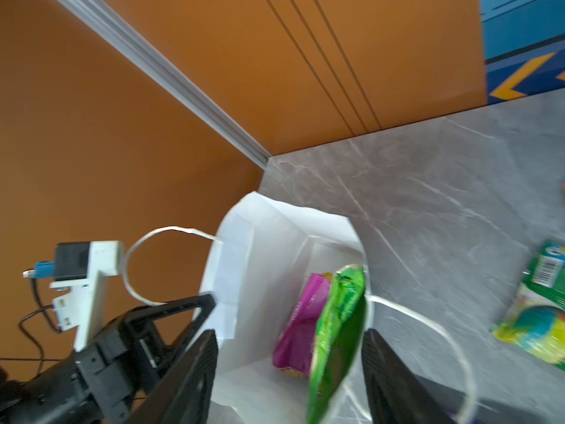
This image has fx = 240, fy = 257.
Prompt: Point (504, 155) or point (216, 348): which one is nearer the camera?
Response: point (216, 348)

Prompt: Please compute the straight-line distance between point (467, 293) and point (61, 277).
Response: 0.480 m

Prompt: Point (467, 293) or point (72, 389), which one's closer?
Response: point (72, 389)

Prompt: From the camera's viewpoint, is point (210, 305) closer in than point (95, 23)?
Response: yes

